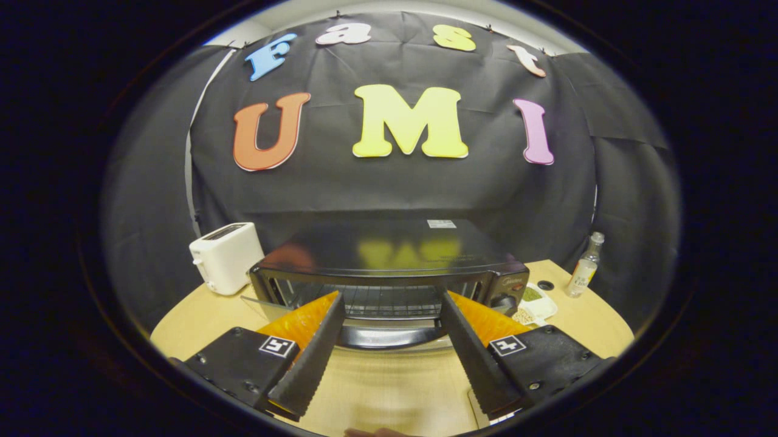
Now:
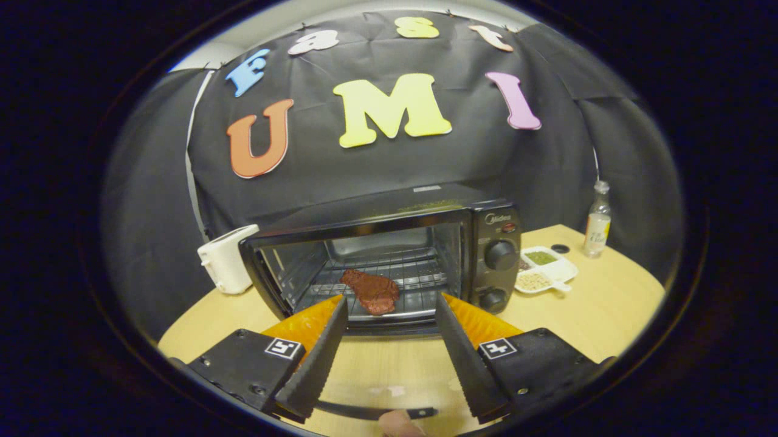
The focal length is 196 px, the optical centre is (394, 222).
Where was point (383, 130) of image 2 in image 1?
[400, 145]
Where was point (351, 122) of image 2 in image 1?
[367, 130]
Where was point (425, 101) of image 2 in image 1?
[447, 119]
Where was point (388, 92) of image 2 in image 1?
[411, 104]
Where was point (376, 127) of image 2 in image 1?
[393, 140]
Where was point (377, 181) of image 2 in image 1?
[384, 196]
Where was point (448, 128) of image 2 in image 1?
[465, 153]
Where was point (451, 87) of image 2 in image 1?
[476, 109]
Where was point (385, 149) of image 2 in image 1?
[397, 164]
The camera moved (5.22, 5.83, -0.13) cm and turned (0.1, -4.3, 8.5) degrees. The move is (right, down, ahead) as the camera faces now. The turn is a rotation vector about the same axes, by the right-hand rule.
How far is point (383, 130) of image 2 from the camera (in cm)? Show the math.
In image 1: (400, 145)
Lens distortion: too large to triangulate
Depth by eye ≈ 54.1 cm
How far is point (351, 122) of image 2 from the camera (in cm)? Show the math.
In image 1: (367, 130)
Lens distortion: too large to triangulate
Depth by eye ≈ 53.1 cm
